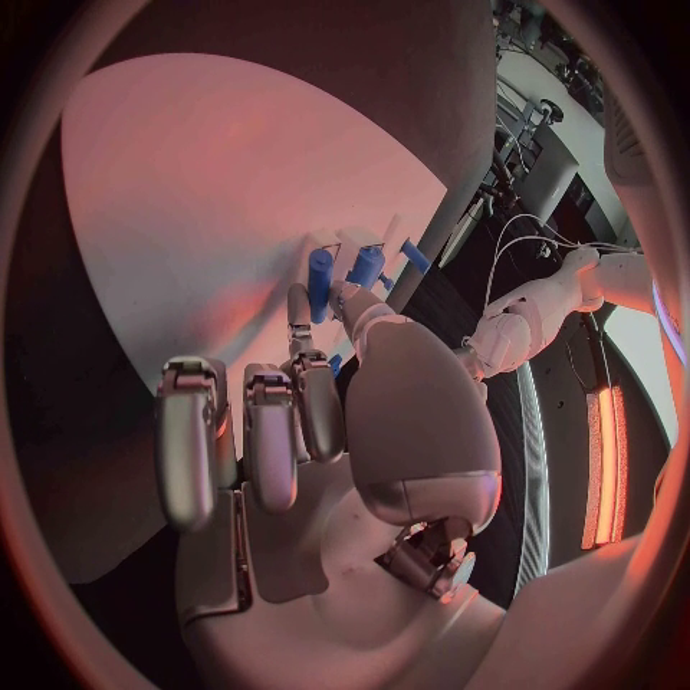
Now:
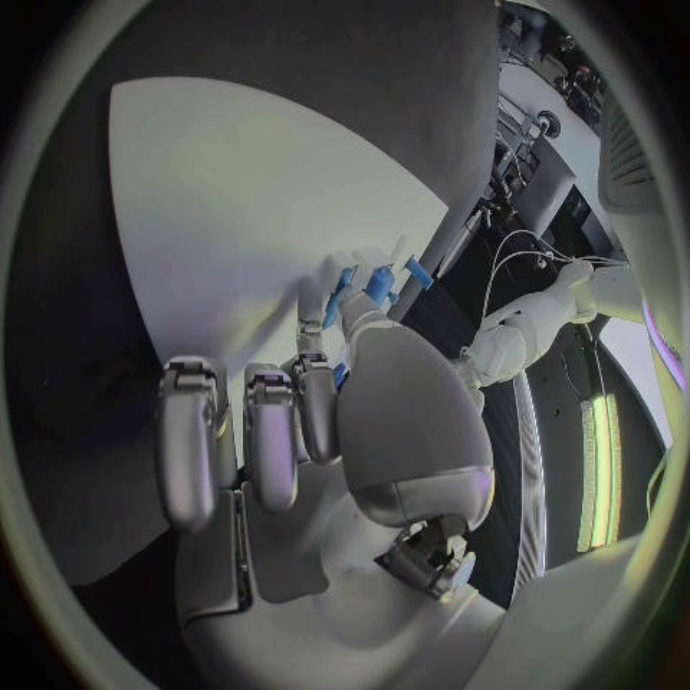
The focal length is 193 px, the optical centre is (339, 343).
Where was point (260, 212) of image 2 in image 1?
[220, 186]
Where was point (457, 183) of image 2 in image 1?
[456, 162]
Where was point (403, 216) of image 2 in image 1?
[395, 193]
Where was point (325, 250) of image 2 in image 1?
[305, 228]
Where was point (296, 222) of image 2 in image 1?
[264, 196]
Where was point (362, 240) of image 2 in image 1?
[348, 218]
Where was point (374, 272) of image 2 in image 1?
[360, 251]
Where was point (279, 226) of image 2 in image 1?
[244, 201]
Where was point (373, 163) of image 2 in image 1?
[352, 129]
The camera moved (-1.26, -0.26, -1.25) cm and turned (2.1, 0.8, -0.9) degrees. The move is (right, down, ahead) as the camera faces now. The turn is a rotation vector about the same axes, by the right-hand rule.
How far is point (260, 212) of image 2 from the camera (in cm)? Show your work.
Same point in image 1: (220, 186)
Lens distortion: too large to triangulate
Estimated depth ≈ 6.9 cm
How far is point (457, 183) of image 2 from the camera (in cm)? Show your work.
Same point in image 1: (456, 162)
Lens distortion: too large to triangulate
Estimated depth ≈ 23.3 cm
